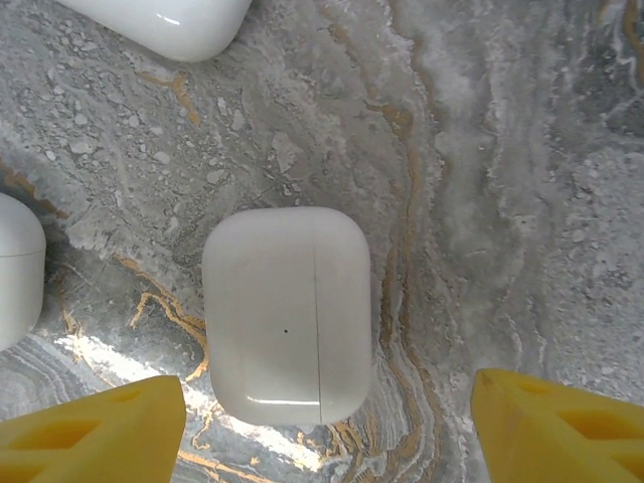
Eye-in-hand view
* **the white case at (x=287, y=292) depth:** 0.10 meters
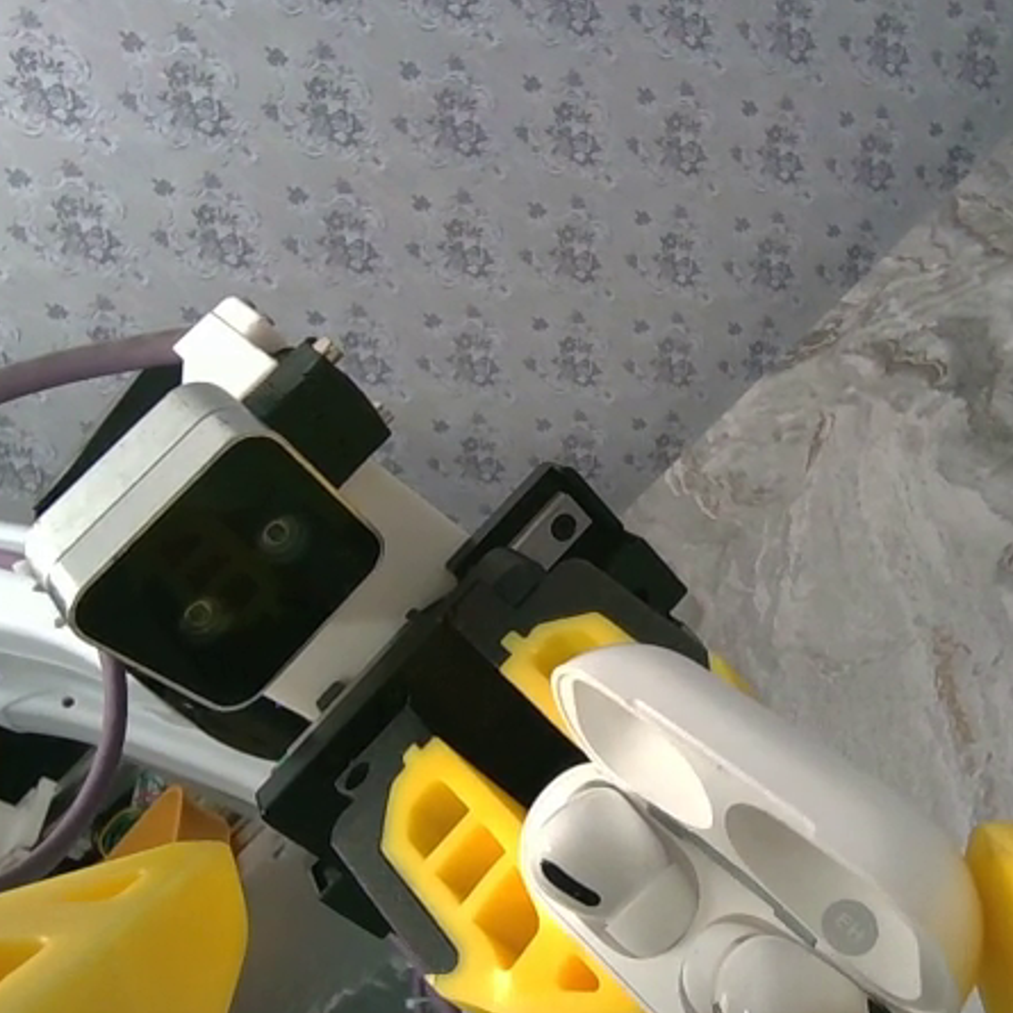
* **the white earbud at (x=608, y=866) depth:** 0.11 meters
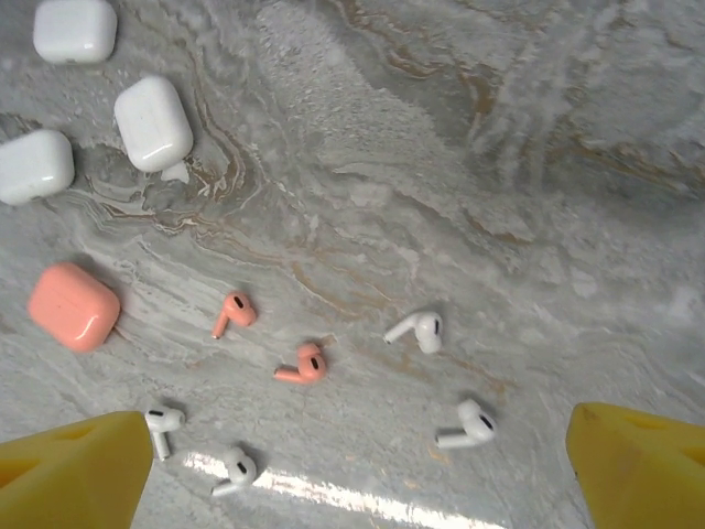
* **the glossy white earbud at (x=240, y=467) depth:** 0.24 meters
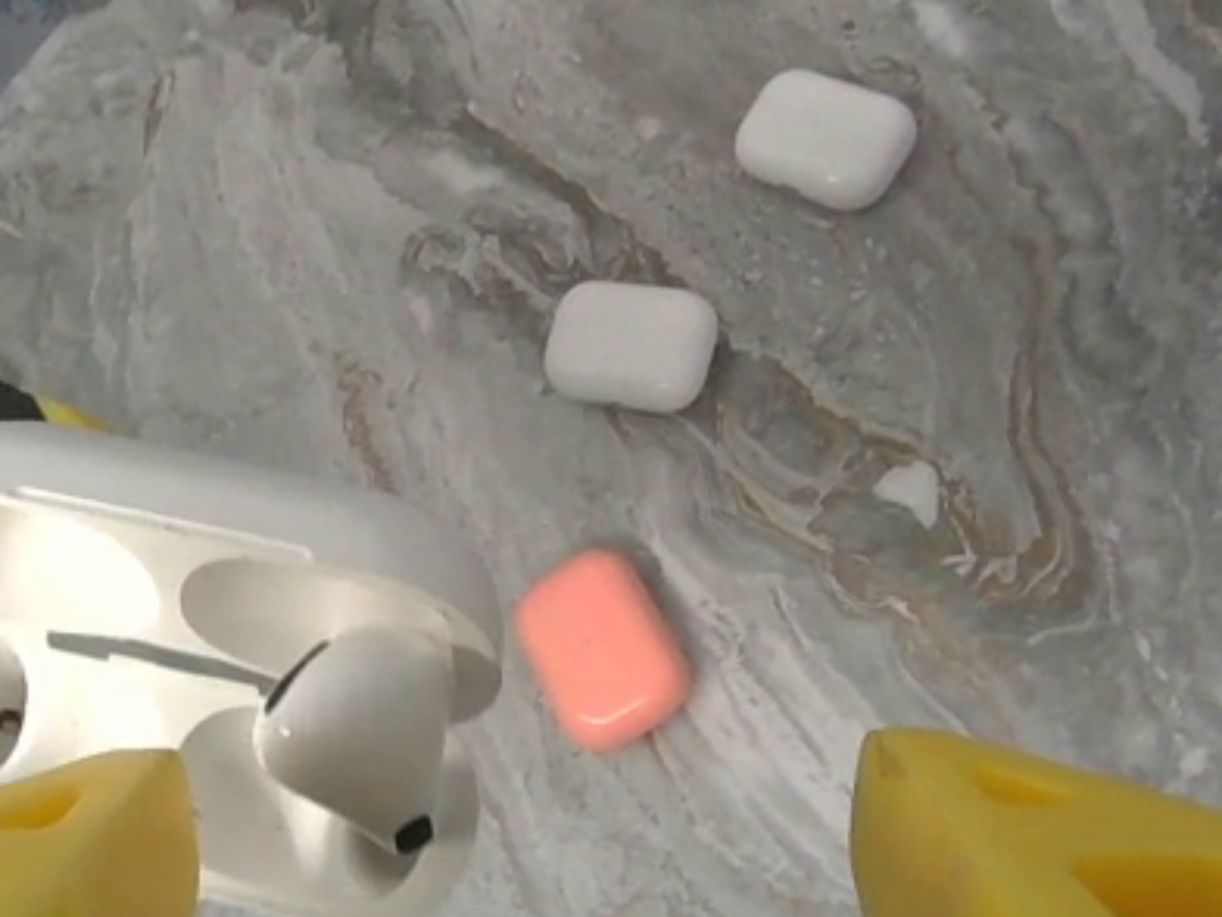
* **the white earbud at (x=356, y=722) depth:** 0.10 meters
